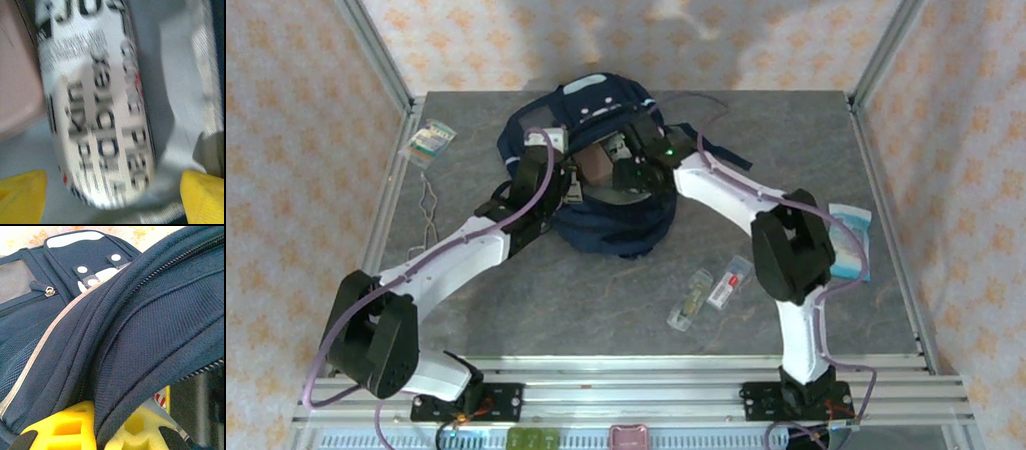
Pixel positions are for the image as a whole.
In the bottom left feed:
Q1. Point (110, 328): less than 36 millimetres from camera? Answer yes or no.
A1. No

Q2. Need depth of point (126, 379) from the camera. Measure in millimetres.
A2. 62 millimetres

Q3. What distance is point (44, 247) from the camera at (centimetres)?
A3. 29.2 centimetres

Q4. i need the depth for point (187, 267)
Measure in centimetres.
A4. 7.4 centimetres

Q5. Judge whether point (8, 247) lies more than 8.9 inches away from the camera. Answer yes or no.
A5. Yes

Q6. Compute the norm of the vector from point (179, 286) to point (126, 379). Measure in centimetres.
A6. 4.0 centimetres

